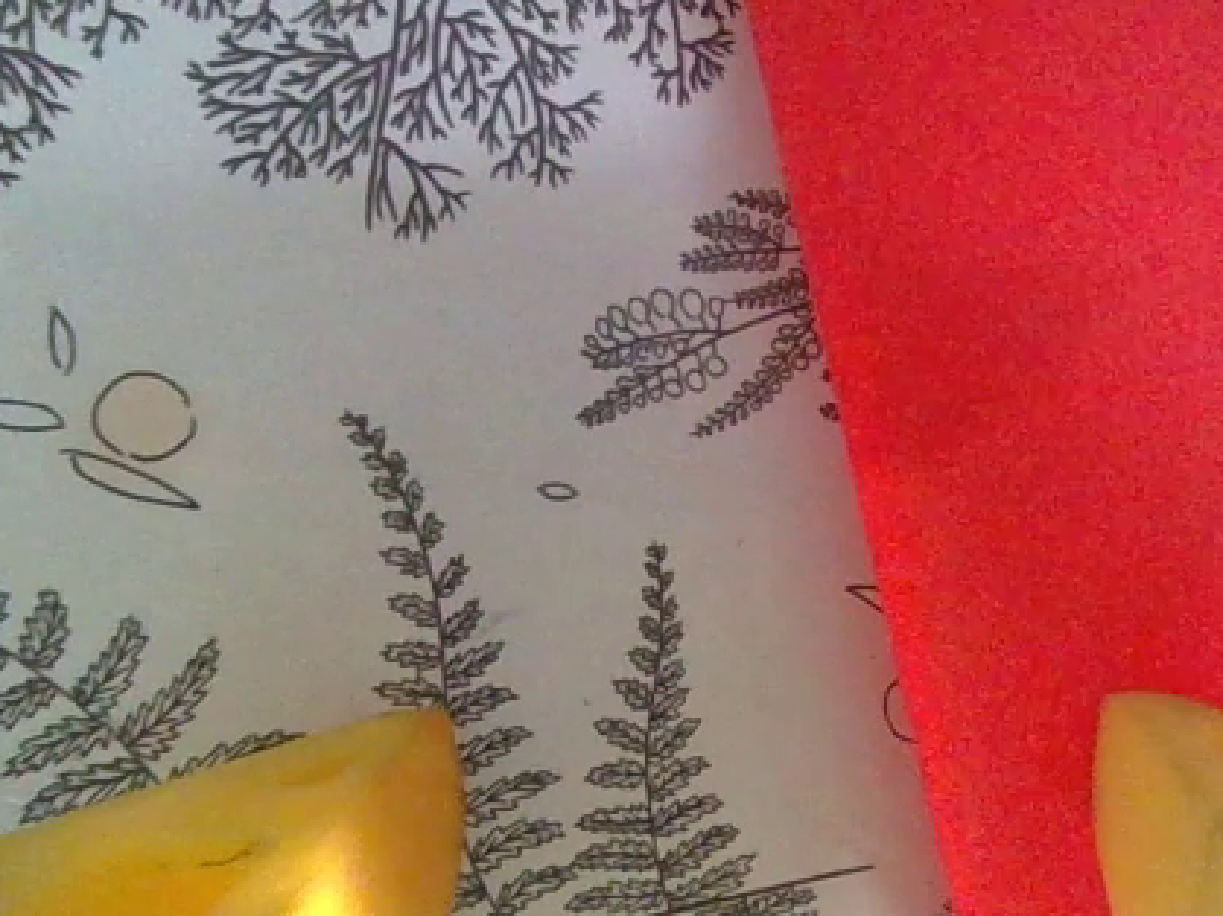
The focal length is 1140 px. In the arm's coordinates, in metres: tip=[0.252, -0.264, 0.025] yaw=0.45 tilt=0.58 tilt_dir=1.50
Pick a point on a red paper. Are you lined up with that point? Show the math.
Red paper: pixel (1215, 229)
Going straight down, the gripper lands at: (741, 725)
Gap right in the picture ≈ 0.034 m
Gap up in the picture ≈ 0.043 m
Picture right, in the arm's axes = (cos(yaw), sin(yaw)) = (cos(0.45), sin(0.45)) = (0.900, 0.435)
Picture up, in the arm's axes = (-sin(yaw), cos(yaw)) = (-0.435, 0.900)
Move = gap right × picture right + gap up × picture up = 0.034 × (0.900, 0.435) + 0.043 × (-0.435, 0.900) = (0.012, 0.053) m
Goal = tip + move = (0.252, -0.264) + (0.012, 0.053) = (0.264, -0.211) m
Distance to move = √(0.012² + 0.053²) = 0.054 m
Lined up (within 0.02 m)? 0.054 ≥ 0.02, so no
